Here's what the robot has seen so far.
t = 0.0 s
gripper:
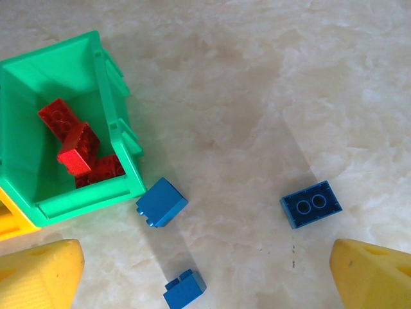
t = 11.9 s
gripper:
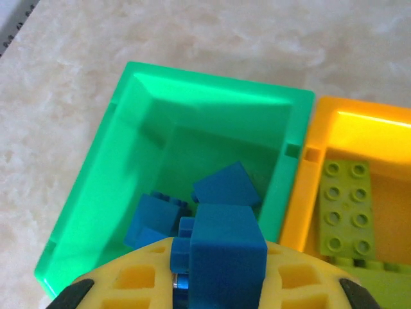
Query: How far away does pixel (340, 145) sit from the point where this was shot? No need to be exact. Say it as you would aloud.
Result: sixteen centimetres
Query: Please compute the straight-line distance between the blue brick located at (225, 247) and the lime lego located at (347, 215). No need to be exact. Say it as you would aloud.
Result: thirteen centimetres
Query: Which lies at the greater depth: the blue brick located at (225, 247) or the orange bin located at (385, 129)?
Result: the orange bin
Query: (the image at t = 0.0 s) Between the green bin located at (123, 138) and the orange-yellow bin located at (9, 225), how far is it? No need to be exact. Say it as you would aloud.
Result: fifteen centimetres
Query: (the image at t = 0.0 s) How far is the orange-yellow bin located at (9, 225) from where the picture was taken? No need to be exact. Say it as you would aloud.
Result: twenty-six centimetres
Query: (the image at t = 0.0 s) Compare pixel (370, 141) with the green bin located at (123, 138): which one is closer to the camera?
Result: the green bin located at (123, 138)
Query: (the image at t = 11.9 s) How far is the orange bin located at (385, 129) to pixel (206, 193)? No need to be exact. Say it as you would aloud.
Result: eleven centimetres
